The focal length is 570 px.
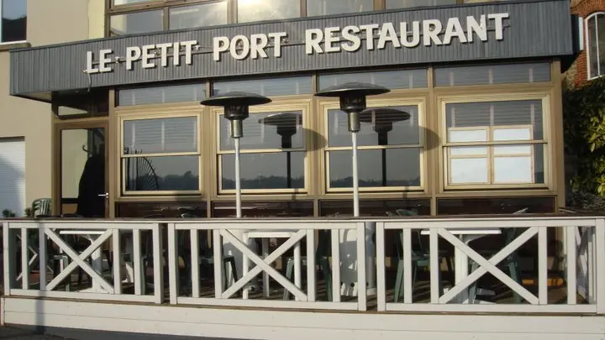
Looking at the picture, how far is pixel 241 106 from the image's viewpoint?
6242 millimetres

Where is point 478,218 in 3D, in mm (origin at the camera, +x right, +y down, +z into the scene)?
(1485, 411, 4809)

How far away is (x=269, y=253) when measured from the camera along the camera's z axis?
668cm

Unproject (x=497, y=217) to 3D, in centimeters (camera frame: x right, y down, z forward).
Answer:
(164, 39, 478)

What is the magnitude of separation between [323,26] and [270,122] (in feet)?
4.45

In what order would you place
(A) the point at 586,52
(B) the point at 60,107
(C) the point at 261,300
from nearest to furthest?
(C) the point at 261,300 < (B) the point at 60,107 < (A) the point at 586,52

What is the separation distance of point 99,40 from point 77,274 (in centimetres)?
313

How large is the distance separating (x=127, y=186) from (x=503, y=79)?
4990 mm

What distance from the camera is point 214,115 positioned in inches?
288

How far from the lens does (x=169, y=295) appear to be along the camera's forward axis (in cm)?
591

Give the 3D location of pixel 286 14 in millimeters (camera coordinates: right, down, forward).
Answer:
(-212, -2009, 7367)

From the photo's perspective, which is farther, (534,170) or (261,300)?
(534,170)

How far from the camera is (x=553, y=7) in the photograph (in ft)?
20.9

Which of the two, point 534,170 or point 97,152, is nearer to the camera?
point 534,170

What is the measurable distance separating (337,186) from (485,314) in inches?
104

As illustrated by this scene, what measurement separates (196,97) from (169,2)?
57.9 inches

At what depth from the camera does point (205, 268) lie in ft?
23.9

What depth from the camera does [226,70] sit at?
714cm

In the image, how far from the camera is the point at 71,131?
8398mm

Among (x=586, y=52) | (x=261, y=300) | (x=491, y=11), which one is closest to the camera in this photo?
(x=261, y=300)

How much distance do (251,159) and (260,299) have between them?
2.09 m

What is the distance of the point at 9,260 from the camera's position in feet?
19.7
